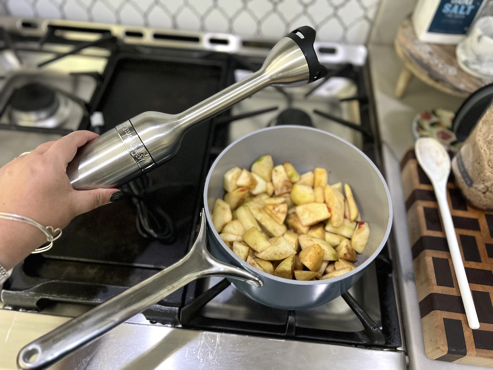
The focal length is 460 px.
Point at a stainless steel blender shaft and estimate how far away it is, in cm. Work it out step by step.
Pixel: (169, 128)
Opposite edges: (71, 182), (313, 49)
Size in the image = sqrt((313 - 71)^2 + (182 - 49)^2) = 276 px
Real size: about 33.8 cm
Distance from the camera = focal length * real size / size in the image = 460 * 33.8 / 276 = 56.3 cm
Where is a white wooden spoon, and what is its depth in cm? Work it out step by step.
Pixel: (438, 180)
Opposite edges: (426, 138), (475, 328)
Size in the image = sqrt((475 - 426)^2 + (328 - 138)^2) = 196 px
Real size: about 28.9 cm
Distance from the camera = focal length * real size / size in the image = 460 * 28.9 / 196 = 67.8 cm
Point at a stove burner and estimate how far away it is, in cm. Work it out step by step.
Pixel: (38, 106)
Opposite edges: (9, 103), (69, 110)
Size in the image = sqrt((69 - 9)^2 + (110 - 103)^2) = 60 px
Real size: about 10.5 cm
Distance from the camera = focal length * real size / size in the image = 460 * 10.5 / 60 = 80.5 cm
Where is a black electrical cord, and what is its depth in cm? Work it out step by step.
Pixel: (149, 210)
Opposite edges: (134, 180), (166, 243)
Size in the image = sqrt((166 - 134)^2 + (243 - 180)^2) = 71 px
Real size: about 10.2 cm
Distance from the camera = focal length * real size / size in the image = 460 * 10.2 / 71 = 66.1 cm
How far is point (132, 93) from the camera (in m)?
0.825
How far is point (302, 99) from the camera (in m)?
0.875
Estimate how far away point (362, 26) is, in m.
0.887
